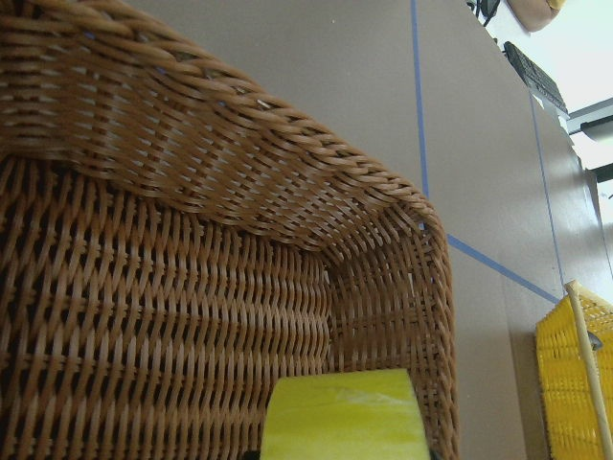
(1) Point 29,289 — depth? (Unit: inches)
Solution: 6.1 in.
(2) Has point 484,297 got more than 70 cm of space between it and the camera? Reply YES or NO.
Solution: NO.
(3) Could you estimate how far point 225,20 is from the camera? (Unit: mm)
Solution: Looks like 268 mm.
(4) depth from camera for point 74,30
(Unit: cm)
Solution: About 13.1 cm.
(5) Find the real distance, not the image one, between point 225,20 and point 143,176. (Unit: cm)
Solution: About 13.7 cm apart.
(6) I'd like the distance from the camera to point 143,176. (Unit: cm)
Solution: Looks like 18.1 cm.
